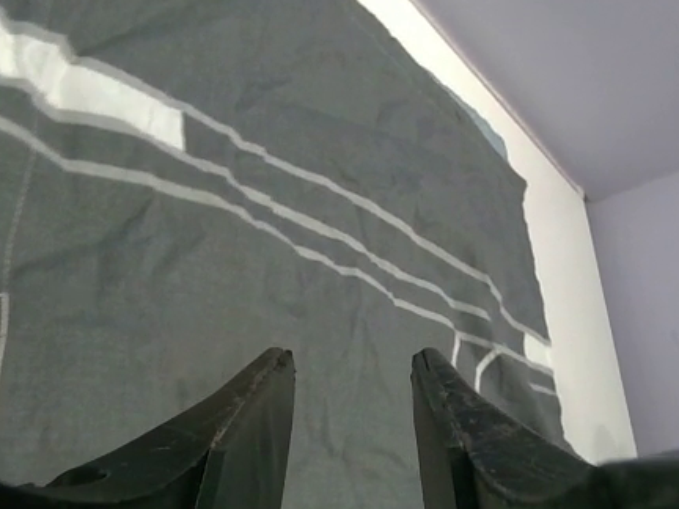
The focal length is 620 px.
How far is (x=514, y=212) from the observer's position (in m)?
0.654

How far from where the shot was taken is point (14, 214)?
0.224 metres

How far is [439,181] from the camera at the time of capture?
0.520 m

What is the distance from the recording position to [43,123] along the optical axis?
9.67 inches

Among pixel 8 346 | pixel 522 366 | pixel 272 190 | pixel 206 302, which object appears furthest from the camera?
pixel 522 366

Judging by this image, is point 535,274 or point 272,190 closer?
point 272,190

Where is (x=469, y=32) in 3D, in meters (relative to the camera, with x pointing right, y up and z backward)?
(0.149, 0.254, -0.708)

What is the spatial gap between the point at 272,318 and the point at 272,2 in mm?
221

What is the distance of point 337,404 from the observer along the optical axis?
324 mm

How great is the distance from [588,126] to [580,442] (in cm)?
46.5

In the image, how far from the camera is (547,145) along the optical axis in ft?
2.933

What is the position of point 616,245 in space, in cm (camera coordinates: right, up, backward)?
(43.8, 1.4, -94.5)

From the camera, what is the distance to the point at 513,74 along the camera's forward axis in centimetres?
76.8

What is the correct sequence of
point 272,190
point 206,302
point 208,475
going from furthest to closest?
1. point 272,190
2. point 206,302
3. point 208,475

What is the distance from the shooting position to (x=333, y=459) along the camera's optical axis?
308mm

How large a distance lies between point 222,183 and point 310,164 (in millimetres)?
81

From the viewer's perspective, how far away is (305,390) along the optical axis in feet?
1.017

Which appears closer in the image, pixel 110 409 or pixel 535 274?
pixel 110 409

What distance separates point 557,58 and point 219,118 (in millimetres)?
556

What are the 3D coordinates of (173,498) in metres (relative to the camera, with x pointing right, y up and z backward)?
(-0.017, -0.026, -0.064)

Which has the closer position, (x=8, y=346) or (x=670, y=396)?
(x=8, y=346)

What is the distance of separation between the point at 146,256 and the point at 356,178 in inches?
7.37

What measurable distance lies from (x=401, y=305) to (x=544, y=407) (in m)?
0.221
